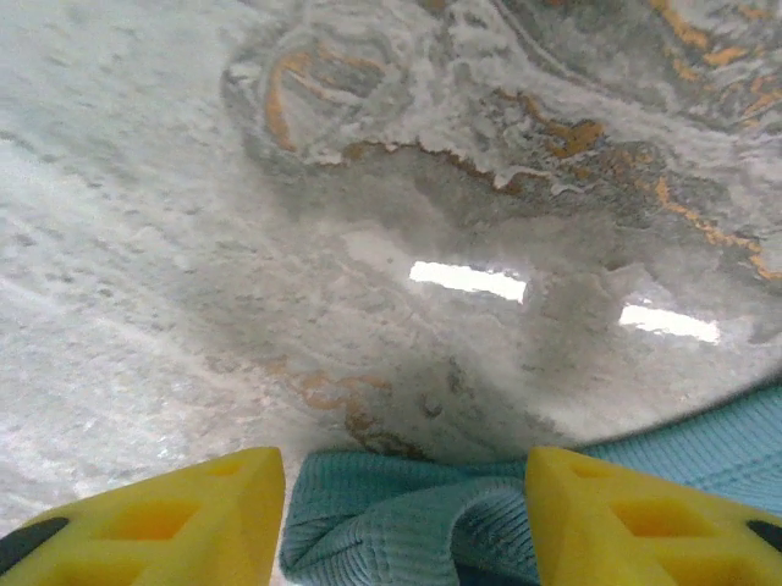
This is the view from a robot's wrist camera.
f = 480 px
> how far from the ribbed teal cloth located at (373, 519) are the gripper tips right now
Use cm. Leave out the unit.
1.3
